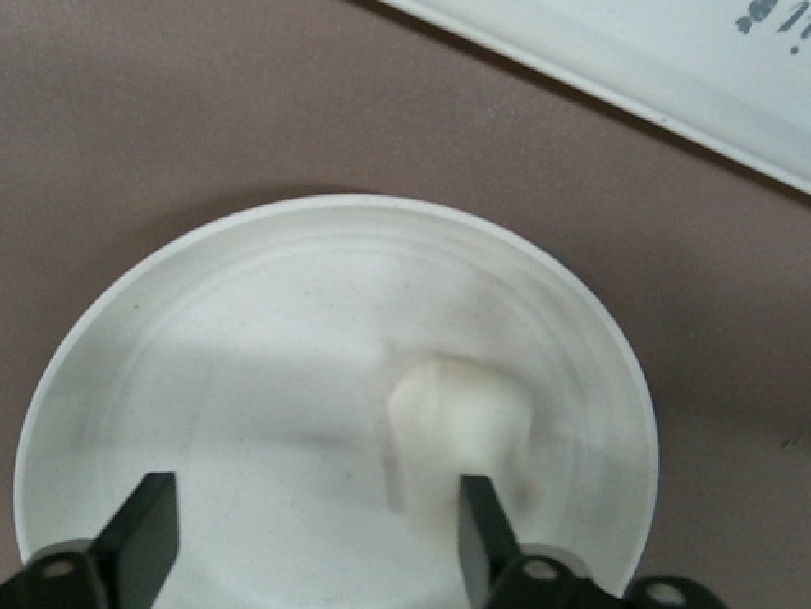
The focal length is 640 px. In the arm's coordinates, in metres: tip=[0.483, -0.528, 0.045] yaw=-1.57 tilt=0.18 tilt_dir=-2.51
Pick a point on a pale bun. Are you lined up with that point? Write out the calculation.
Pale bun: pixel (453, 421)
Where the gripper would land: (309, 439)
Error right in the image ≈ 0.046 m
Error up in the image ≈ 0.008 m
Image right, in the arm's axes = (cos(yaw), sin(yaw)) = (cos(-1.57), sin(-1.57)) = (0.001, -1.000)
Image up, in the arm's axes = (-sin(yaw), cos(yaw)) = (1.000, 0.001)
Move = error right × image right + error up × image up = 0.046 × (0.001, -1.000) + 0.008 × (1.000, 0.001) = (0.008, -0.046) m
New position = tip + move = (0.483, -0.528) + (0.008, -0.046) = (0.491, -0.574) m
Length of the move = √(0.008² + (-0.046)²) = 0.047 m
Lined up (within 0.02 m)? 0.047 ≥ 0.02, so no
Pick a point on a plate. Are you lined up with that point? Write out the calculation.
Plate: pixel (253, 360)
Where the gripper would land: (309, 439)
Error right in the image ≈ -0.016 m
Error up in the image ≈ 0.029 m
Image right, in the arm's axes = (cos(yaw), sin(yaw)) = (cos(-1.57), sin(-1.57)) = (0.001, -1.000)
Image up, in the arm's axes = (-sin(yaw), cos(yaw)) = (1.000, 0.001)
Move = error right × image right + error up × image up = -0.016 × (0.001, -1.000) + 0.029 × (1.000, 0.001) = (0.029, 0.016) m
New position = tip + move = (0.483, -0.528) + (0.029, 0.016) = (0.512, -0.512) m
Length of the move = √(0.029² + 0.016²) = 0.033 m
Lined up (within 0.02 m)? 0.033 ≥ 0.02, so no
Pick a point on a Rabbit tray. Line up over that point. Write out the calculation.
Rabbit tray: pixel (614, 0)
Where the gripper would land: (309, 439)
Error right in the image ≈ 0.093 m
Error up in the image ≈ 0.135 m
Image right, in the arm's axes = (cos(yaw), sin(yaw)) = (cos(-1.57), sin(-1.57)) = (0.001, -1.000)
Image up, in the arm's axes = (-sin(yaw), cos(yaw)) = (1.000, 0.001)
Move = error right × image right + error up × image up = 0.093 × (0.001, -1.000) + 0.135 × (1.000, 0.001) = (0.135, -0.093) m
New position = tip + move = (0.483, -0.528) + (0.135, -0.093) = (0.618, -0.621) m
Length of the move = √(0.135² + (-0.093)²) = 0.164 m
Already lined up (within 0.02 m)? 0.164 ≥ 0.02, so no
